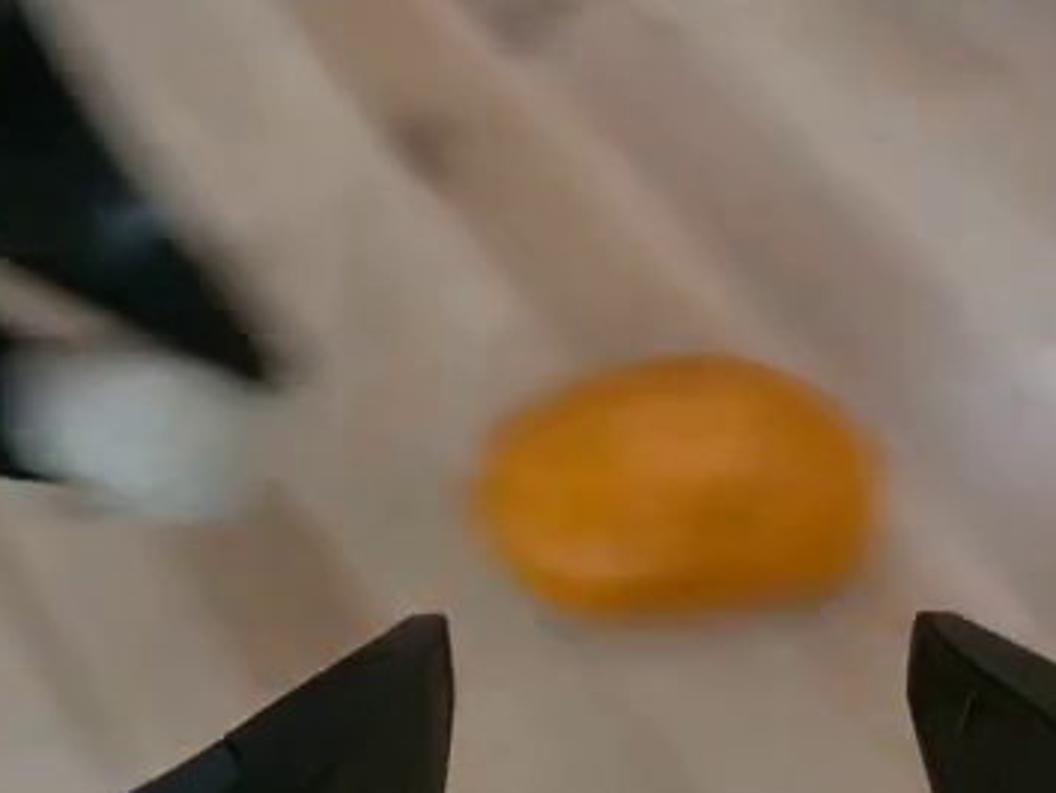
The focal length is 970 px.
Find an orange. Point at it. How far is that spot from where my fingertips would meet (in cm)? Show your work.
Where the fingertips would meet: pixel (683, 658), depth ≈ 10.9 cm
Orange: pixel (678, 490), depth ≈ 18.8 cm
Ahead = object depth - fingertip depth = 18.8 - 10.9 = 7.9 cm
Right of the fingertips ≈ 0.7 cm
Down from the fingertips ≈ -1.9 cm
Distance = √(ahead² + right² + down²) = √(7.9² + 0.7² + (-1.9)²) = 8.2 cm
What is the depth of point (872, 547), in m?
0.232
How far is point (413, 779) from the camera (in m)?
0.088
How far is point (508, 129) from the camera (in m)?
0.279
